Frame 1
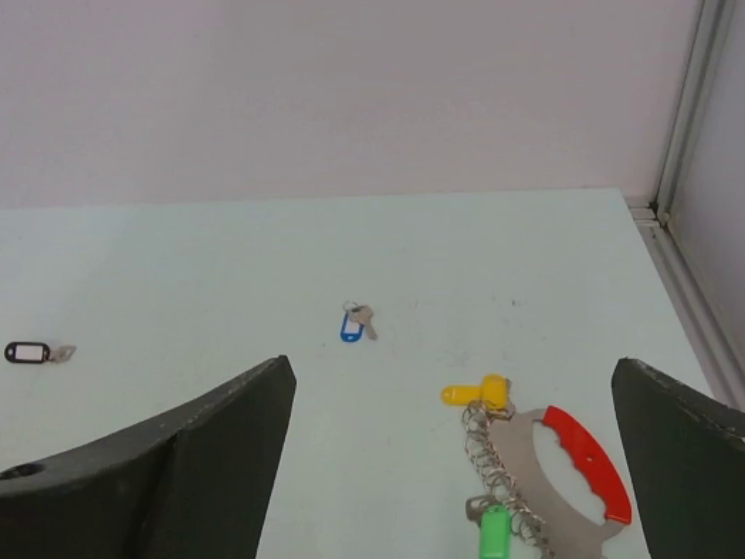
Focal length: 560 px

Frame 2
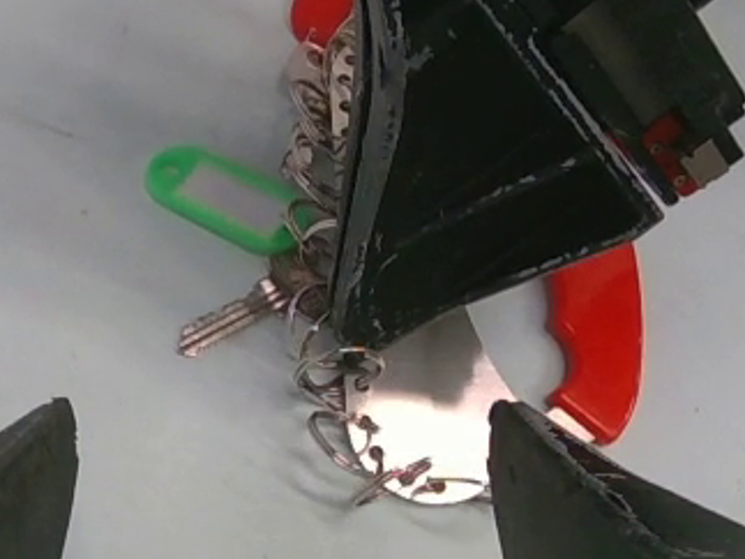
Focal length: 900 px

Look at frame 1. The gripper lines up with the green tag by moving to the right.
